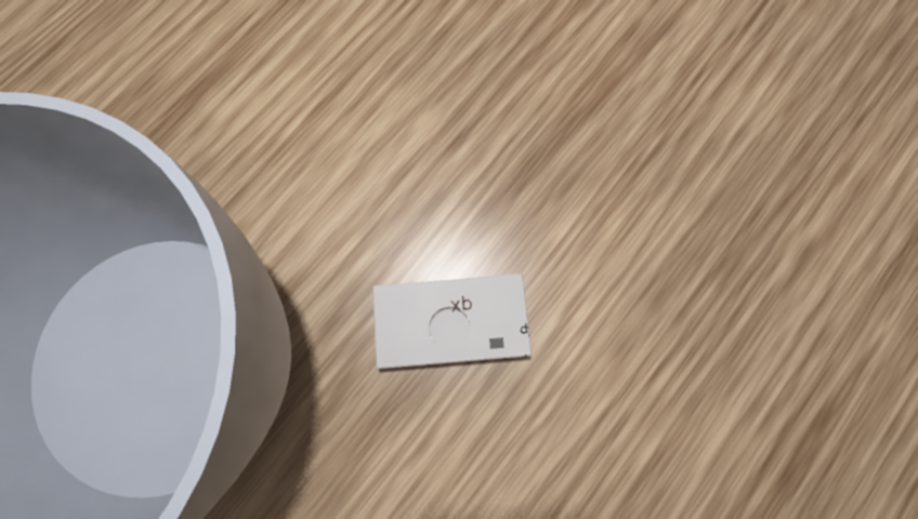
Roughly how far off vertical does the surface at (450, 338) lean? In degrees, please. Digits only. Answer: 90
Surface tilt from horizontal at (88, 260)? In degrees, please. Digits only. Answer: 73
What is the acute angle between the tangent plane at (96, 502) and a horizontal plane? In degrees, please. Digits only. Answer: 73
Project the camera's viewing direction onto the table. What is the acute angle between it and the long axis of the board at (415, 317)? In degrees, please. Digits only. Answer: 89
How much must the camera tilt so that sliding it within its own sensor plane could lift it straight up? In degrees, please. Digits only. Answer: 77
